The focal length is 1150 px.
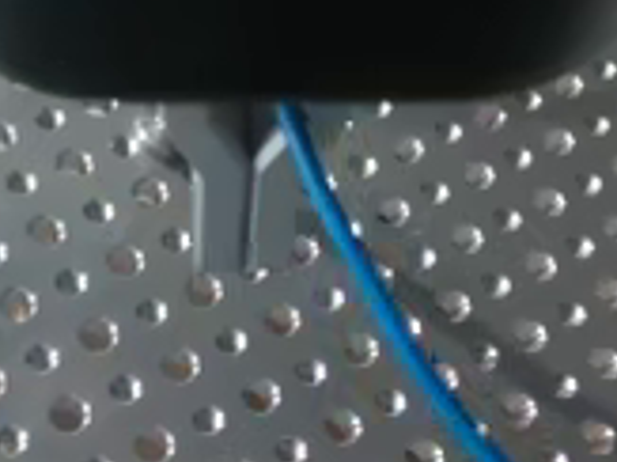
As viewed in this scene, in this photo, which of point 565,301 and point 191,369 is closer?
point 191,369

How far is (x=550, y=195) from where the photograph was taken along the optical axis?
0.318 metres

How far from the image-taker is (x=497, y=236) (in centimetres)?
30.7

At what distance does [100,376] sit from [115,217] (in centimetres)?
4.0

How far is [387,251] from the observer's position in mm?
295

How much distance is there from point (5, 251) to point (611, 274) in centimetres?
15.6

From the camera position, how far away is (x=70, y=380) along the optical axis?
0.255 metres

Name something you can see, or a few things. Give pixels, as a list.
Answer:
- blue cable (418,380)

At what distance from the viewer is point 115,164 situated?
282mm

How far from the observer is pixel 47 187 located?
274mm

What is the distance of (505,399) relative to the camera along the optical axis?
11.42 inches

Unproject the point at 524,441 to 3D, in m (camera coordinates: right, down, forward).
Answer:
(0.050, 0.049, 0.283)

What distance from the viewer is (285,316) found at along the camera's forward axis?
28.0cm

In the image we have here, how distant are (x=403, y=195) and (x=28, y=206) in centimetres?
9.7

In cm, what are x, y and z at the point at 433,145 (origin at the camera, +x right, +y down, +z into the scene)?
(3.3, -2.3, 31.3)

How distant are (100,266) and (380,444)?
7.7cm

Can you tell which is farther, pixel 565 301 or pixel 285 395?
pixel 565 301
